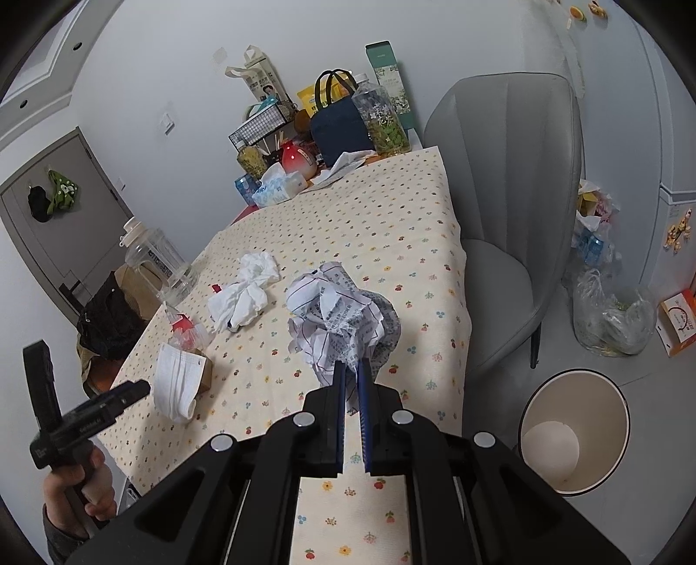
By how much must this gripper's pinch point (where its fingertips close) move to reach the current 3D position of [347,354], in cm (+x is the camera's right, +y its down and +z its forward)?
(-0.1, -0.9, -0.1)

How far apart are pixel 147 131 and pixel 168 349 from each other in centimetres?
153.1

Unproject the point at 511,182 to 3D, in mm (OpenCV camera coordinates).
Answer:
(385, -273, 499)

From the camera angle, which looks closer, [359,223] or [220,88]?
[359,223]

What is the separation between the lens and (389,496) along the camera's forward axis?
0.13m

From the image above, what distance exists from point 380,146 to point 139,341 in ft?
2.49

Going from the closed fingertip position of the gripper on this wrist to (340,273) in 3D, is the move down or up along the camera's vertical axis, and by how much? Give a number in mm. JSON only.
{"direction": "up", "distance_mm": 51}

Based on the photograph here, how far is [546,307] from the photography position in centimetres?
46.2

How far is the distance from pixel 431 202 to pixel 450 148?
38.2cm

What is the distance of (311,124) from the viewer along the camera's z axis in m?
0.65

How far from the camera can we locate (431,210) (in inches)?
13.38

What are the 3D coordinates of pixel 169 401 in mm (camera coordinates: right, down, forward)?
(-209, 120, 245)

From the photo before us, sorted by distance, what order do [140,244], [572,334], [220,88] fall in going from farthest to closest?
[220,88] > [572,334] > [140,244]

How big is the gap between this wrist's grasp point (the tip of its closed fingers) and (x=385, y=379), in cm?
7.7

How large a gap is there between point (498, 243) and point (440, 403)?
0.63m

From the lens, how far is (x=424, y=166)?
471 millimetres

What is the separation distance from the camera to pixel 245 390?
0.25m

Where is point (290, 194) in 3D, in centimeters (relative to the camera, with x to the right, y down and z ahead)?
(-15.0, -27.0, 64.8)

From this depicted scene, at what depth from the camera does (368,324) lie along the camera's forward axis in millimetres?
132

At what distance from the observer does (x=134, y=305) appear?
2.216 feet

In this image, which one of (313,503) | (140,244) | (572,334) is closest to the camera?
(313,503)

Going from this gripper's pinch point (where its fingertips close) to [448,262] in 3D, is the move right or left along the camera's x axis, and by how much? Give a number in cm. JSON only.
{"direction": "right", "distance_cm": 10.3}

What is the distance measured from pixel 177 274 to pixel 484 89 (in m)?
0.86

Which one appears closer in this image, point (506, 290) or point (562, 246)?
point (562, 246)

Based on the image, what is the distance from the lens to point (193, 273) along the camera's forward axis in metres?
0.56

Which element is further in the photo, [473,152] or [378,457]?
[473,152]

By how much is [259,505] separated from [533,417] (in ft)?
2.03
